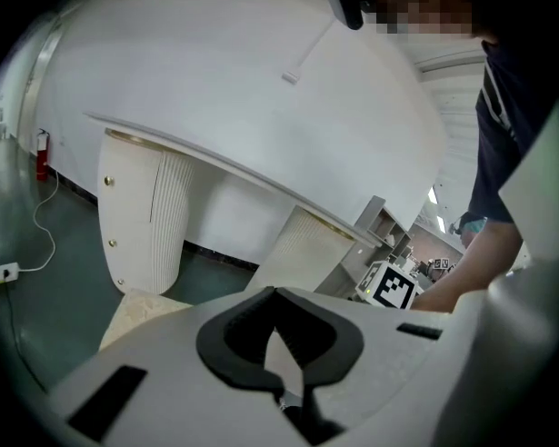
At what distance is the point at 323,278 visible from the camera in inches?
21.69

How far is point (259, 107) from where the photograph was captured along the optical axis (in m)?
0.628

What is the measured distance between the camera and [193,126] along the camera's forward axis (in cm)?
59.7

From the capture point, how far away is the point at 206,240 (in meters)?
0.895

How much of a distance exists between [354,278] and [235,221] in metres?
0.973

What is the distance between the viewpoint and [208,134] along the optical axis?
63.7 centimetres

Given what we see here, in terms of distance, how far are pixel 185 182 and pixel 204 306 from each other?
0.451 meters

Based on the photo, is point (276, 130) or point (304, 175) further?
point (304, 175)

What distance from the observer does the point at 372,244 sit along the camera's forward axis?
0.396 meters

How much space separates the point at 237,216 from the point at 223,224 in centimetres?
11.6

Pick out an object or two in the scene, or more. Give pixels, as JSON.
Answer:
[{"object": "power strip", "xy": [3, 273]}, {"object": "seat", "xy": [136, 316]}]

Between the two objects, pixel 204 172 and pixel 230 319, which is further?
pixel 204 172

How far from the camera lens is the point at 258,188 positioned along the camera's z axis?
2.677 feet

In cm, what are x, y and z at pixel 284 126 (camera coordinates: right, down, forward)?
(3.6, -56.5, 70.2)

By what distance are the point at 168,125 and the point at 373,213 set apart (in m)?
1.544

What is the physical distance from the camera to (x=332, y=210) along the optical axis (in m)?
1.002

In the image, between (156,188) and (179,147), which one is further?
(156,188)

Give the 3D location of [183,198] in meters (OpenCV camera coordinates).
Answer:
(-0.337, -0.088, 0.415)
